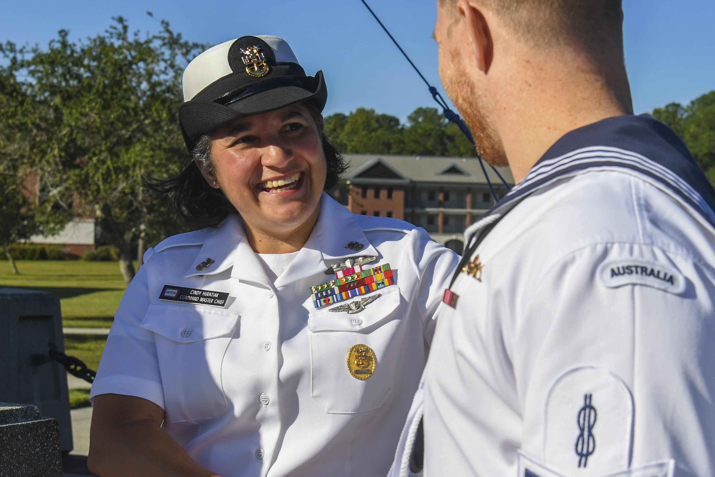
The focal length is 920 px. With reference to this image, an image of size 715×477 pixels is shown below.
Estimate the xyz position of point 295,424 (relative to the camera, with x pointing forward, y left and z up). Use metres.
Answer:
(2.44, 0.16, -0.49)

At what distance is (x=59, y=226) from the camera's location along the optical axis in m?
22.9

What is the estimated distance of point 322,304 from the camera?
257 cm

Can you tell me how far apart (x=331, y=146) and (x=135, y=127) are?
1928 cm

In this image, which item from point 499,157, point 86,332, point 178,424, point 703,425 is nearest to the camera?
point 703,425

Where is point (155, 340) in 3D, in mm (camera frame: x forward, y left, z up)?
(2540, 541, -275)

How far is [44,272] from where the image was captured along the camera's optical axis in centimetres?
5084

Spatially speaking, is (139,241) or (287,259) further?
(139,241)

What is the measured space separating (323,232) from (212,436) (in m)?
0.66

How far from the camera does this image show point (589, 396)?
3.44 feet

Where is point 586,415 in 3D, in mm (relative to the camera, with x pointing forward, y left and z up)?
(1050, -264, -204)

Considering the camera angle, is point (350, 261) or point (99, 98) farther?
point (99, 98)

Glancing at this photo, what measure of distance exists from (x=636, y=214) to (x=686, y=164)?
0.62 ft

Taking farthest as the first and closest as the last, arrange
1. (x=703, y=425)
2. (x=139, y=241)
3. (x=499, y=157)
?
(x=139, y=241)
(x=499, y=157)
(x=703, y=425)

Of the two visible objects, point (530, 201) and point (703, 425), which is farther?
point (530, 201)

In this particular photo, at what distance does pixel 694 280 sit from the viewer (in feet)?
3.56

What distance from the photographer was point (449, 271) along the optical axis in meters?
2.58

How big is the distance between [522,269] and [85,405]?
10135mm

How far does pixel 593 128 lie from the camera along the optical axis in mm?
1328

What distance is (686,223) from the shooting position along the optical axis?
3.82 feet

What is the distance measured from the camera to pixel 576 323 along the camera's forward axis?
107 centimetres

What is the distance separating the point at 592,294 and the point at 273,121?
1724 millimetres

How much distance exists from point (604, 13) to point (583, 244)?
1.56 feet
